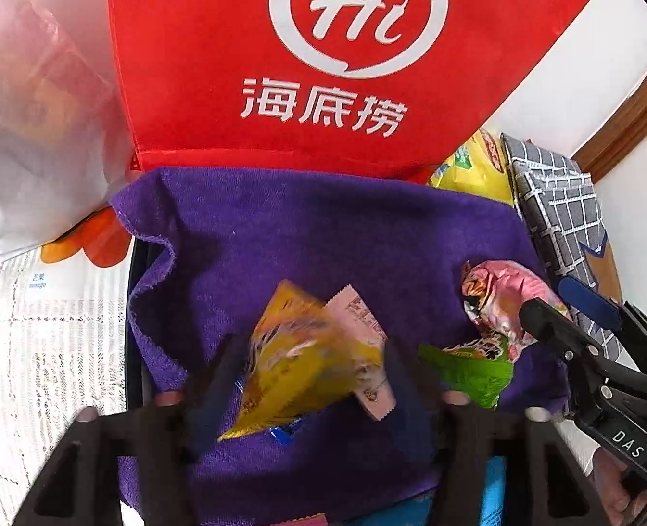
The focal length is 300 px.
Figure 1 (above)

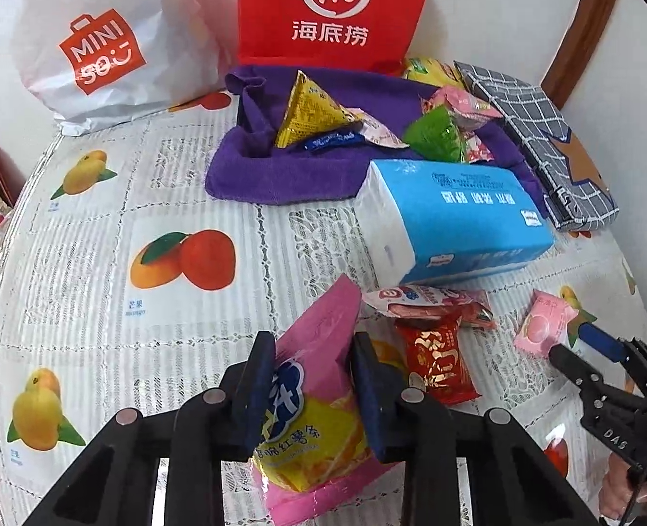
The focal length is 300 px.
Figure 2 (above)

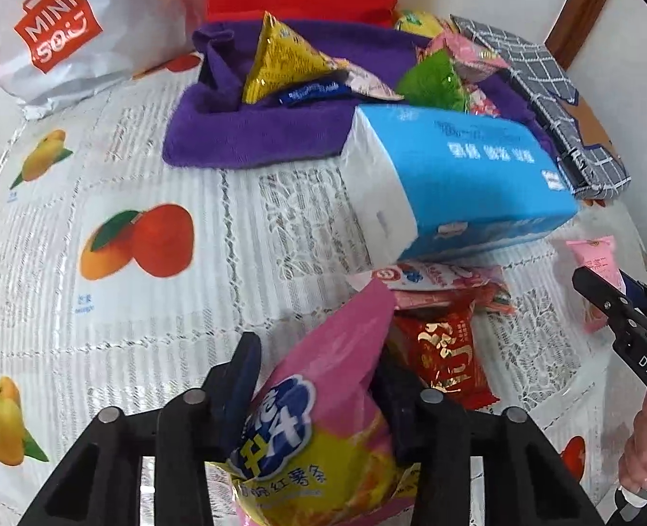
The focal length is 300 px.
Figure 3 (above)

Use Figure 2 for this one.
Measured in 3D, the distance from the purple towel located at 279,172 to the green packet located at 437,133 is 168 millimetres.
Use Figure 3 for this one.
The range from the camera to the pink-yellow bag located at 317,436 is 70 millimetres.
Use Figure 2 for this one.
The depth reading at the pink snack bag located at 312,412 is 93 millimetres.
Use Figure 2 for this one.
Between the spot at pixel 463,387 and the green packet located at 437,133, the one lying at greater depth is the green packet located at 437,133.
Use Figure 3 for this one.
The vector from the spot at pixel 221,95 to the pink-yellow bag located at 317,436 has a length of 227 millimetres.
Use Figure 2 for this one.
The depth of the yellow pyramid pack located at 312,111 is 232 millimetres.
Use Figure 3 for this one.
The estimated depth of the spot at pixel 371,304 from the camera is 100 millimetres.
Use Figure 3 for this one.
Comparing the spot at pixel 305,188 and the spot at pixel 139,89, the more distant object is the spot at pixel 139,89.
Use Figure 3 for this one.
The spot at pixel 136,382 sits 121 millimetres from the camera.
